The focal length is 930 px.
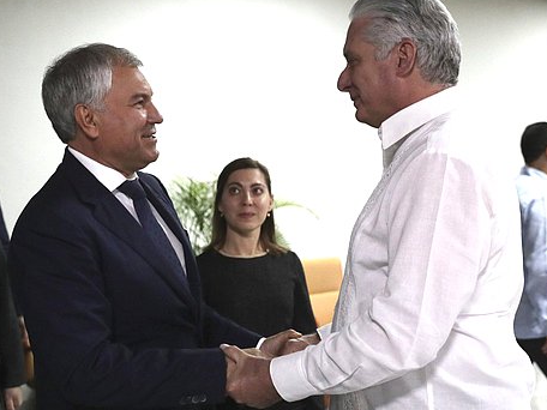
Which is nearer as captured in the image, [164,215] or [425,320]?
[425,320]

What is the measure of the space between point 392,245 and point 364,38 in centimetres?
45

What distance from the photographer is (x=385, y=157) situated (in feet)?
6.53

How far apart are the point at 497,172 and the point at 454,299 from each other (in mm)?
262

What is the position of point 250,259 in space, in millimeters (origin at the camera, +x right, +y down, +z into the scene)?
(-86, 201, 3417)

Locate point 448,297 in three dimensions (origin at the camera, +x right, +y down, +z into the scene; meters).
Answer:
(0.33, 0.17, 1.74)

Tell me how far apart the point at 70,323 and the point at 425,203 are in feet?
2.41

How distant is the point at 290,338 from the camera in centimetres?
231

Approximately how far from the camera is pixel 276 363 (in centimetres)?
194

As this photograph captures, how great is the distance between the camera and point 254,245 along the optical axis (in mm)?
3519

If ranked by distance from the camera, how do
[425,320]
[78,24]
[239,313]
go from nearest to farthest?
[425,320] < [239,313] < [78,24]

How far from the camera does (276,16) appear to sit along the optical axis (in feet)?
26.3

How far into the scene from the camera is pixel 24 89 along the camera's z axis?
6.81 meters

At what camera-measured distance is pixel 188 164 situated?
24.7 ft

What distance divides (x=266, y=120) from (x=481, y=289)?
6.19 meters

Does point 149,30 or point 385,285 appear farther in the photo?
point 149,30

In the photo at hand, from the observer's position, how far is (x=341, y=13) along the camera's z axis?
8371 millimetres

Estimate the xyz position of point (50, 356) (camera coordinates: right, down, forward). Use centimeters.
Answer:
(-45, 31, 186)

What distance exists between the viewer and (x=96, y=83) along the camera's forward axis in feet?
6.48

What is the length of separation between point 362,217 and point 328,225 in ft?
20.8

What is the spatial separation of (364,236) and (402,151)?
19cm

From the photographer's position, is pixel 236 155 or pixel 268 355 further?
pixel 236 155

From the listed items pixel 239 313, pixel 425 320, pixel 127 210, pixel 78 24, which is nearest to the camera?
pixel 425 320
